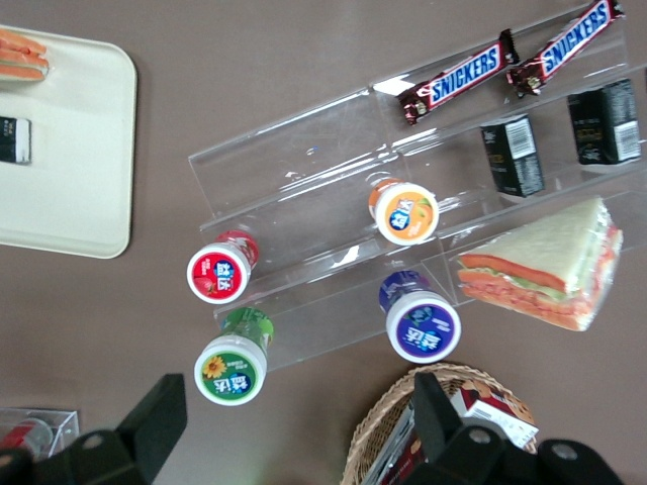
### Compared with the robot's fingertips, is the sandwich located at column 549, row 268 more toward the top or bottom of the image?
top

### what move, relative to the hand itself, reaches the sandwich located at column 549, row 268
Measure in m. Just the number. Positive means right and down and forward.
(0.171, -0.018, 0.133)

